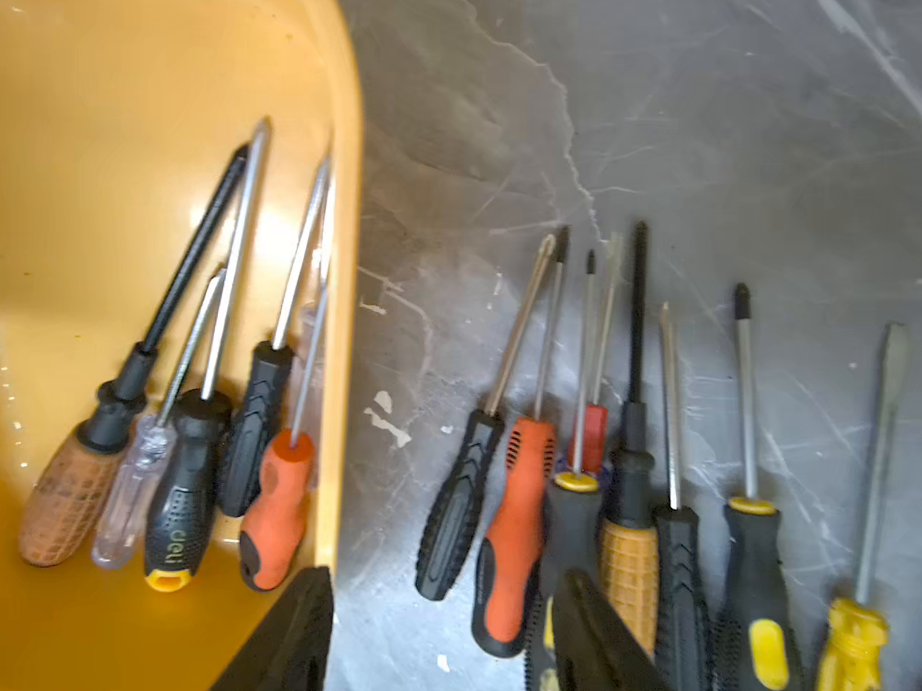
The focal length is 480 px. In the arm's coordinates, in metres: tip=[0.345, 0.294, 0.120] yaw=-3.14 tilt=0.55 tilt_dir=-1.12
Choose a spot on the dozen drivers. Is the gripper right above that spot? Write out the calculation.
Dozen drivers: pixel (182, 489)
Spot straight below the gripper: (497, 461)
Offset right in the picture: about -0.118 m
Offset up in the picture: about -0.009 m
Picture right, in the arm's axes = (cos(yaw), sin(yaw)) = (cos(-3.14), sin(-3.14)) = (-1.000, -0.002)
Picture up, in the arm's axes = (-sin(yaw), cos(yaw)) = (0.002, -1.000)
Move = offset right * picture right + offset up * picture up = -0.118 * (-1.000, -0.002) + (-0.009) * (0.002, -1.000) = (0.118, 0.009) m
Goal = tip + move = (0.345, 0.294) + (0.118, 0.009) = (0.463, 0.303) m
Distance to move = sqrt(0.118^2 + 0.009^2) = 0.118 m
Lined up (within 0.02 m)? 0.118 >= 0.02, so no
